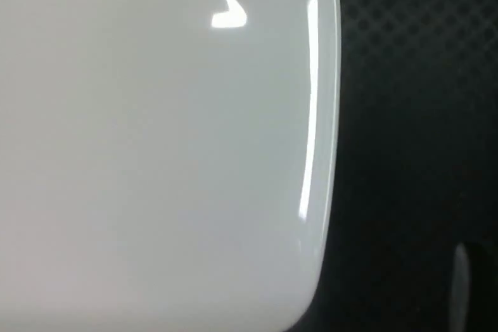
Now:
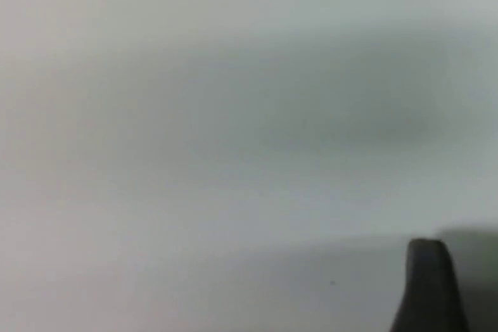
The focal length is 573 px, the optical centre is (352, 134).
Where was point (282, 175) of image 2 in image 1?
[221, 196]
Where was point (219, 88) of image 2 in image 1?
[202, 160]
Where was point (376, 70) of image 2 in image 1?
[260, 158]
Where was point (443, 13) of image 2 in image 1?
[285, 141]
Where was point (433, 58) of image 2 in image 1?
[281, 156]
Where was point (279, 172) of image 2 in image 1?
[220, 194]
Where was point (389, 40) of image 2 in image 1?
[266, 148]
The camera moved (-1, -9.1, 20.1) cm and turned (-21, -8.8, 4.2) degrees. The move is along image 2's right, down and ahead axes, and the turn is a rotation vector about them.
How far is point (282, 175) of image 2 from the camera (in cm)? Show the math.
Same point in image 1: (221, 196)
Lens distortion: small
Corrected for the turn = (221, 196) rotated by (21, 8.8, -4.2) degrees = (307, -10)
Parallax in y = -10 − 175 = -185 px
Pixels from centre = -10 − 134 = -144 px
Depth = (focal length × move down − pixels from centre × move ahead) ÷ parallax = (573 × (-9.1) − (-144) × 20.1) ÷ (-185) = (-5214.3 − (-2894.4)) ÷ (-185) = -2319.9 ÷ (-185) = 12.5 cm
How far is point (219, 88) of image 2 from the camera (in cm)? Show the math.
Same point in image 1: (202, 160)
Lens distortion: small
Corrected for the turn = (202, 160) rotated by (21, 8.8, -4.2) degrees = (283, -46)
Parallax in y = -46 − 88 = -134 px
Pixels from centre = -46 − 134 = -180 px
Depth = (focal length × move down − pixels from centre × move ahead) ÷ parallax = (573 × (-9.1) − (-180) × 20.1) ÷ (-134) = (-5214.3 − (-3618)) ÷ (-134) = -1596.3 ÷ (-134) = 11.9 cm
